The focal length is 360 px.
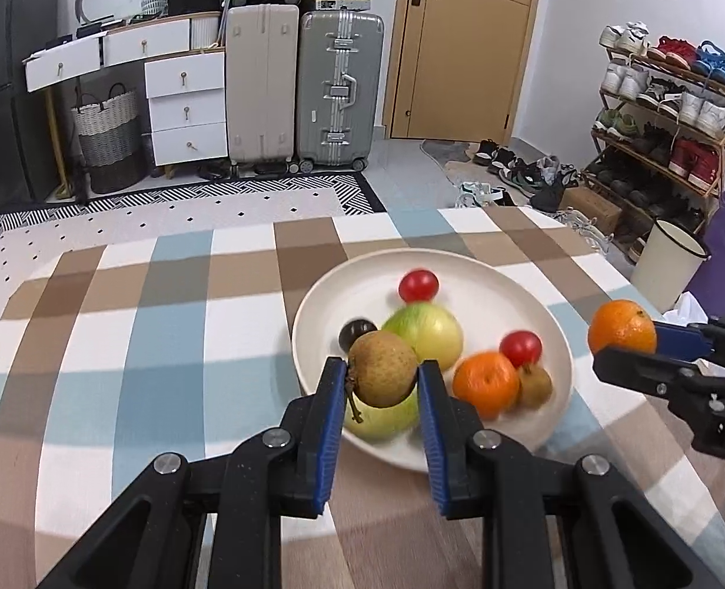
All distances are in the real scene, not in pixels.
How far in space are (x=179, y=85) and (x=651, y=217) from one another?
1.98m

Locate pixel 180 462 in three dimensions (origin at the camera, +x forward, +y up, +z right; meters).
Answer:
(0.065, -0.037, -0.040)

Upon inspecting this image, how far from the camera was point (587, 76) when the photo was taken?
1.46 meters

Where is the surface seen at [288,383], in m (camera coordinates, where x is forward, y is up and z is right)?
(0.231, -0.059, -0.049)

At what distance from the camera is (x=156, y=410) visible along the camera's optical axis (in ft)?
0.66

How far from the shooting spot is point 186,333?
0.25m

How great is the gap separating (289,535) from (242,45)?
1.51 metres

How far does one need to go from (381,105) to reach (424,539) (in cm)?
213.9

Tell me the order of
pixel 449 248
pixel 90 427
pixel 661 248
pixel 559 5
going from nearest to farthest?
pixel 90 427, pixel 449 248, pixel 661 248, pixel 559 5

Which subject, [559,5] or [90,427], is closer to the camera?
[90,427]

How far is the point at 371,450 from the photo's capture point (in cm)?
17.2

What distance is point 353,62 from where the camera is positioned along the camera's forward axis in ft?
4.12

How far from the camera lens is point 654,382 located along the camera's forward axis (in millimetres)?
117

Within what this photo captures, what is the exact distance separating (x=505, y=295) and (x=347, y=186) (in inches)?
50.45

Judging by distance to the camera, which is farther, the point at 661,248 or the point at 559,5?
the point at 559,5

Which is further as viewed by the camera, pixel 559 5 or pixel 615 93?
pixel 559 5

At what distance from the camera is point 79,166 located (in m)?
1.33

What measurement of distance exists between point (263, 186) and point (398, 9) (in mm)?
1251

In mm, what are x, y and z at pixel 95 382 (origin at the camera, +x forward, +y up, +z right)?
(205, -66, -195)

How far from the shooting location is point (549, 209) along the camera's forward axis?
1.41 metres

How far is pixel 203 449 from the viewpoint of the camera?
187 mm

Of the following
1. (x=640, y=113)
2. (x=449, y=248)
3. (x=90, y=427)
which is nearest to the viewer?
(x=90, y=427)

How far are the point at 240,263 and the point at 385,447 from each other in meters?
0.21
